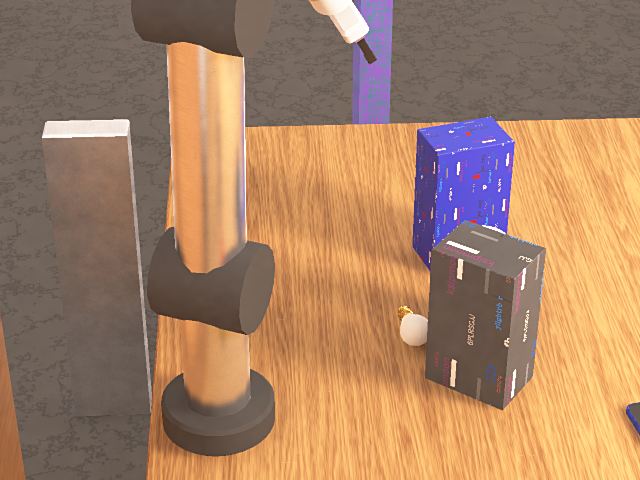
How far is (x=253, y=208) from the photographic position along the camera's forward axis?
74.30 inches

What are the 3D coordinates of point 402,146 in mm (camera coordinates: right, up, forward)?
(116, 132, 2025)

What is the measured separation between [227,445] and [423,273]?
1.319 feet

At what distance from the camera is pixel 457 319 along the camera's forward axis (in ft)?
4.990

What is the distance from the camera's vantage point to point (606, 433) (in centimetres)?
151.5

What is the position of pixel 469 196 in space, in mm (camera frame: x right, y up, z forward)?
(178, 52, 1713)

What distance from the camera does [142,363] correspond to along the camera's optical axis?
9.323 ft

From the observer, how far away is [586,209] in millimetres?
1885

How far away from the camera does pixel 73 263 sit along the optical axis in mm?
2703

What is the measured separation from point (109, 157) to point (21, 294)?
0.800 metres

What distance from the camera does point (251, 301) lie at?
1.405 m

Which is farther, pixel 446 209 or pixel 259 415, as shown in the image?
pixel 446 209

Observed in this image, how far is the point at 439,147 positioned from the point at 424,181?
0.062m

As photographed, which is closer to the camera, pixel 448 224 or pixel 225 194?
pixel 225 194

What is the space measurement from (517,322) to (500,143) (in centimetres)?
27.6

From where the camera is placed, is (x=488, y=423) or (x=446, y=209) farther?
(x=446, y=209)

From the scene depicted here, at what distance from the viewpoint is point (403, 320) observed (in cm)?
163.4
